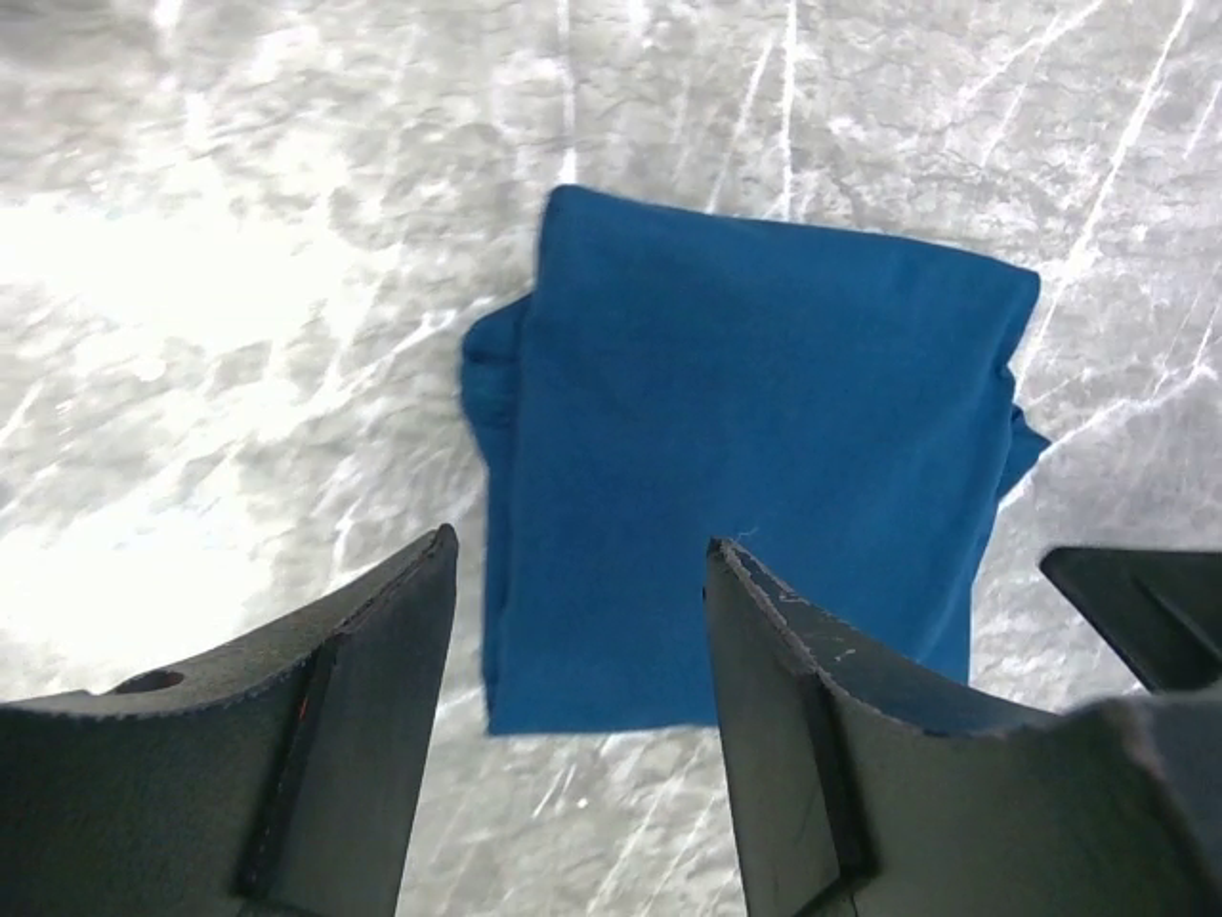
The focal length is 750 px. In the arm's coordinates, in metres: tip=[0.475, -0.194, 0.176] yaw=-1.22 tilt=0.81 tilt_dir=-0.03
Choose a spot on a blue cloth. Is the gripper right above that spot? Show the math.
Blue cloth: pixel (791, 390)
Spot straight below the gripper: (452, 452)
Gap right in the image ≈ 0.134 m
Gap up in the image ≈ 0.026 m
Image right, in the arm's axes = (cos(yaw), sin(yaw)) = (cos(-1.22), sin(-1.22)) = (0.344, -0.939)
Image up, in the arm's axes = (-sin(yaw), cos(yaw)) = (0.939, 0.344)
Move = gap right * image right + gap up * image up = 0.134 * (0.344, -0.939) + 0.026 * (0.939, 0.344) = (0.071, -0.117) m
Goal = tip + move = (0.475, -0.194) + (0.071, -0.117) = (0.546, -0.311) m
Distance to move = sqrt(0.071^2 + (-0.117)^2) = 0.137 m
Lined up (within 0.02 m)? 0.137 >= 0.02, so no
